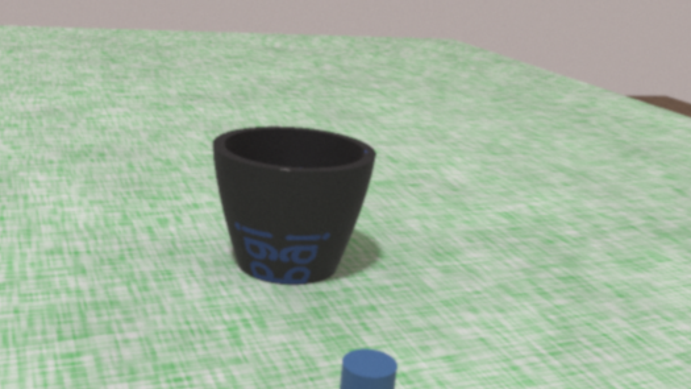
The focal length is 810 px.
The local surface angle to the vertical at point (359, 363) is 90°.
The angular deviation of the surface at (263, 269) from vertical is 18°.
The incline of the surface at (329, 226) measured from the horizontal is 76°.
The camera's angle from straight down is 72°.
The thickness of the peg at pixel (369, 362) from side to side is 0.009 metres.
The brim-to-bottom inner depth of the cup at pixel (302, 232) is 0.046 metres.
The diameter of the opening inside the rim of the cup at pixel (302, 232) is 0.058 metres.
